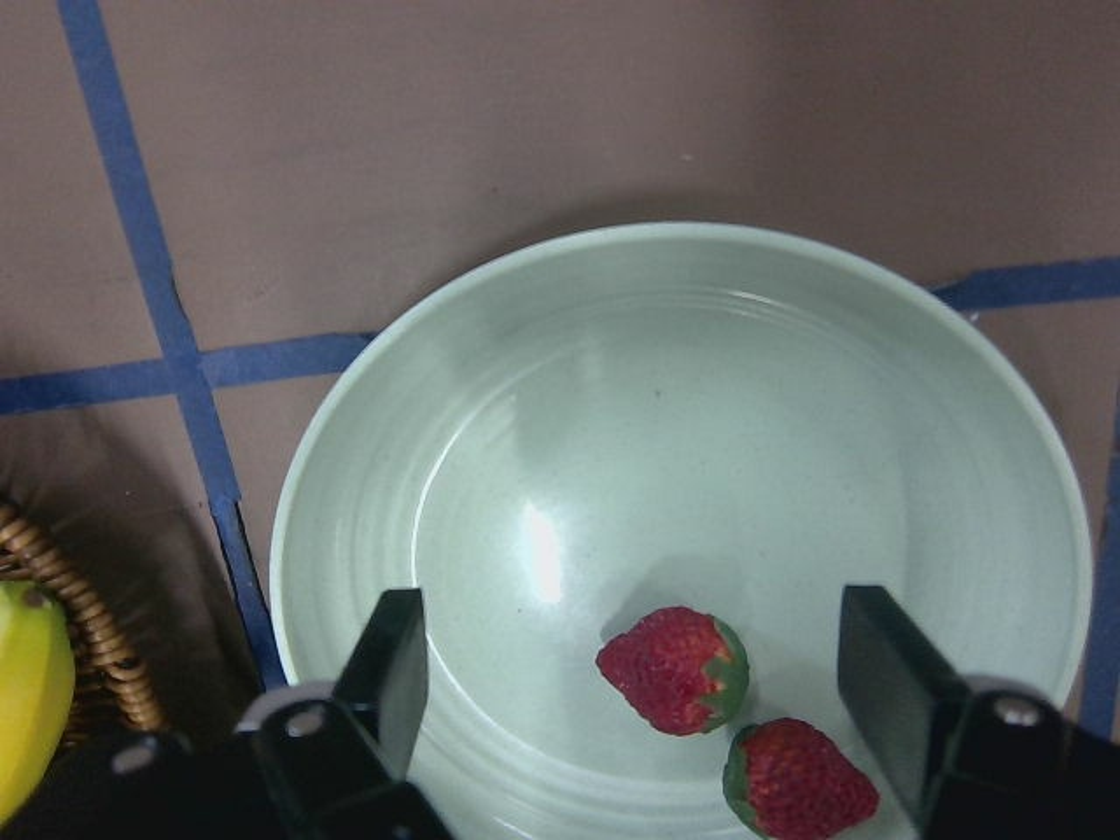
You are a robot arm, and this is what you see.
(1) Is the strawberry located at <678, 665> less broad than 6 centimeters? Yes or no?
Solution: yes
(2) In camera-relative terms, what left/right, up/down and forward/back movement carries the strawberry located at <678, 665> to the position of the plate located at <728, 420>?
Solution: 1.3 centimeters to the right, 6.0 centimeters up, 0.2 centimeters forward
